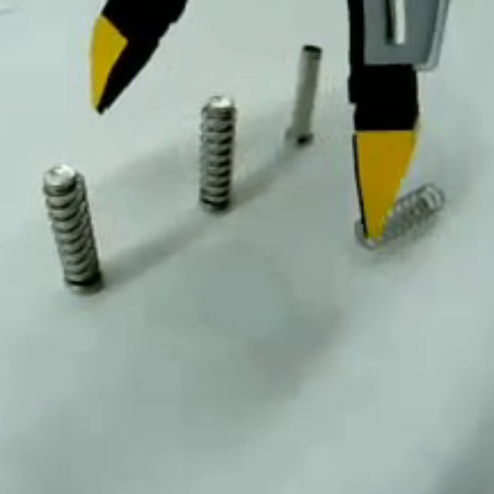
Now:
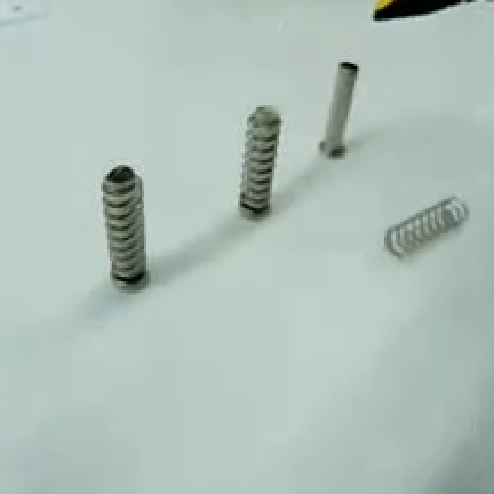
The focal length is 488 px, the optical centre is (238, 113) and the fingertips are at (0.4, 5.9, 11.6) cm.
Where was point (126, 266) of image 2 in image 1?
[78, 269]
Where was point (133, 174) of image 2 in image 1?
[75, 176]
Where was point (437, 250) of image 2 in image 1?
[412, 241]
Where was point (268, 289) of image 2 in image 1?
[230, 288]
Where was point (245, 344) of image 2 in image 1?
[207, 347]
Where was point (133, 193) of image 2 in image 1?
[76, 193]
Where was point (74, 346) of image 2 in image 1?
[37, 349]
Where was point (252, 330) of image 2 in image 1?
[214, 332]
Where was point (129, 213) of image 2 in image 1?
[74, 214]
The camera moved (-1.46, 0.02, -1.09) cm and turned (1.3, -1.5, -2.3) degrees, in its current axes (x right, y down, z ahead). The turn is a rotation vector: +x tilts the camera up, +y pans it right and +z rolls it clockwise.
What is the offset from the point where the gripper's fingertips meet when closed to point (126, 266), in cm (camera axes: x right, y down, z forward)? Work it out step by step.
In image 1: (78, 269)
Lens distortion: too large to triangulate
Depth by eye: about 19.4 cm
Right of the camera: about -4.7 cm
Down from the camera: about 6.4 cm
From the fingertips = (right, down, depth) - fingertips = (-4.7, 6.4, 19.4) - (0.4, 5.9, 11.6) = (-5.1, 0.5, 7.8) cm
Would closing now pinch that exact spot? no
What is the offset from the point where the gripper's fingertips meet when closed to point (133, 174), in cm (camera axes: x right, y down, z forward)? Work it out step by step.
In image 1: (75, 176)
Lens distortion: too large to triangulate
Depth by eye: about 17.7 cm
Right of the camera = (x - centre x) * depth / focal length = (133 - 238) * 17.7 / 488 = -3.8 cm
Down from the camera = (y - centre y) * depth / focal length = (174 - 113) * 17.7 / 488 = 2.2 cm
From the fingertips = (right, down, depth) - fingertips = (-3.8, 2.2, 17.7) - (0.4, 5.9, 11.6) = (-4.2, -3.7, 6.1) cm
Would closing now pinch that exact spot? no
